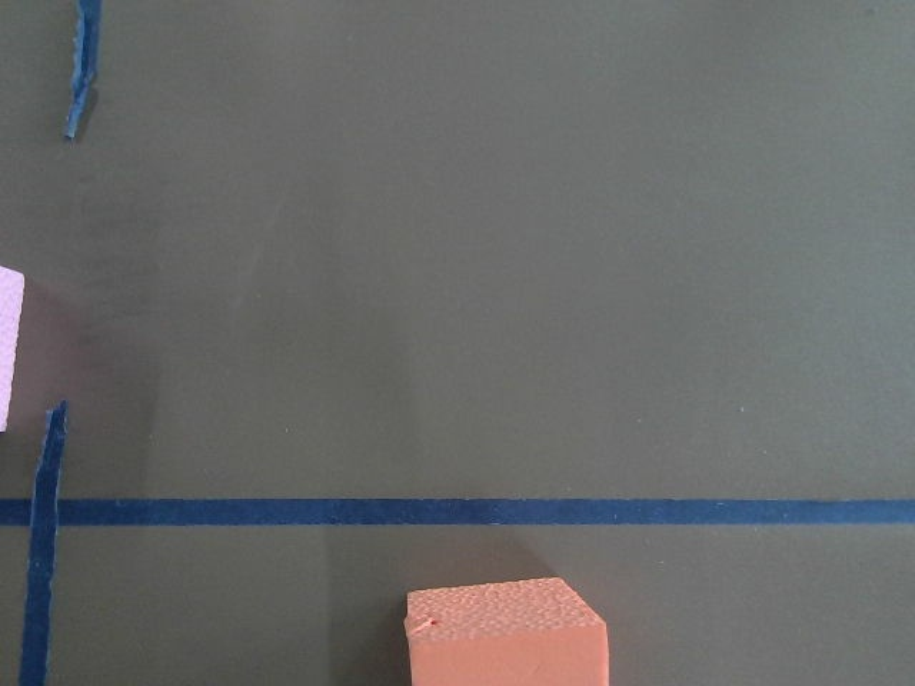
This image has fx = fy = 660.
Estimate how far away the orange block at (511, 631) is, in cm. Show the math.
Real span ≈ 6.0 cm
Edges: (406, 631), (606, 631)
Apparent span = 606 - 406 = 200 px
Depth = focal length × real span / apparent span = 660 × 6.0 / 200 = 19.8 cm
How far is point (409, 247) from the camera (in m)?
0.268
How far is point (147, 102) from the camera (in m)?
0.267
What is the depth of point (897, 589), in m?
0.266
